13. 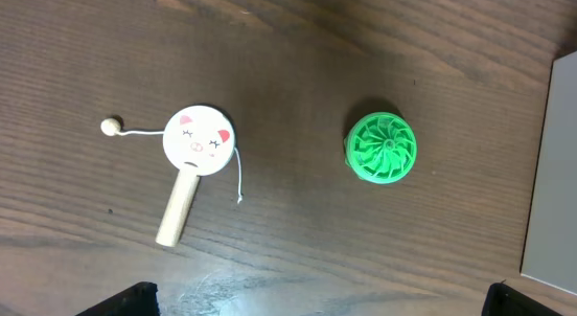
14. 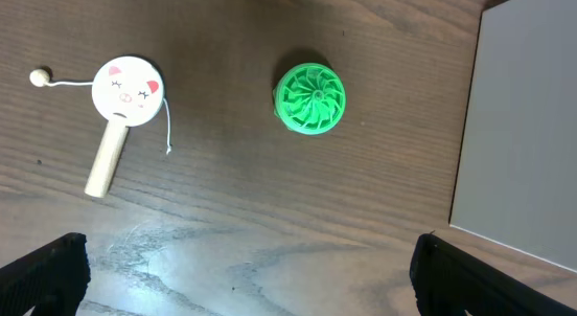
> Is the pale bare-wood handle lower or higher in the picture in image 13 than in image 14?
lower
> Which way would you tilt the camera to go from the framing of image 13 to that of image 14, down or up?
down
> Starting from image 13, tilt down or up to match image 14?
down
